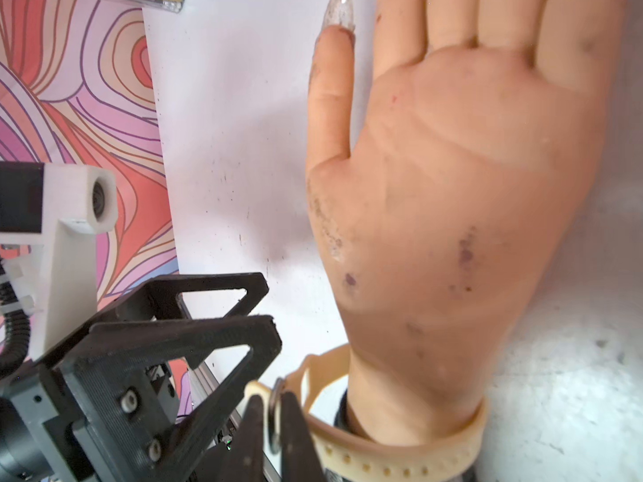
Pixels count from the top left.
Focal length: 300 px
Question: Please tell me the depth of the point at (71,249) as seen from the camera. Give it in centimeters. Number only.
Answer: 13.5

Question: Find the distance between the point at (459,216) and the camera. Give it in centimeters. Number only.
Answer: 9.1

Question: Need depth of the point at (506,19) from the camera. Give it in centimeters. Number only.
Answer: 8.4

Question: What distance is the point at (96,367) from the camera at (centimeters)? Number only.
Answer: 10.1

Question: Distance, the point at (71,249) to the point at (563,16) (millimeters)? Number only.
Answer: 197

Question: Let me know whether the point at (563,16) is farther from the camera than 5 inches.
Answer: no

